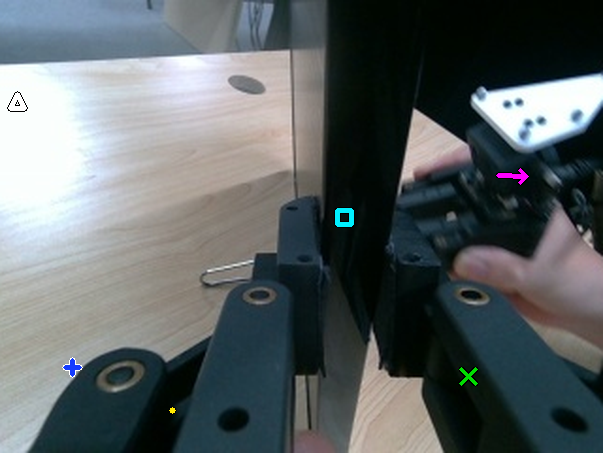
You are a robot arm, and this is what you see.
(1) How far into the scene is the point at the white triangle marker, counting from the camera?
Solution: around 36.6cm
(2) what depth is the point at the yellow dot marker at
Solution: around 6.3cm
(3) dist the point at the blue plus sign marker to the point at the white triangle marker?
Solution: around 27.3cm
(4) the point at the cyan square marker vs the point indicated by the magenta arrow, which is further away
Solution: the point indicated by the magenta arrow
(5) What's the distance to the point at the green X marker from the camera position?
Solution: around 6.1cm
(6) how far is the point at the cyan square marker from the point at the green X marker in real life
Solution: around 3.4cm
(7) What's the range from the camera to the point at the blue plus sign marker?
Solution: around 22.0cm
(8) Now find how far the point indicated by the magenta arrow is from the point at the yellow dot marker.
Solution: around 21.5cm
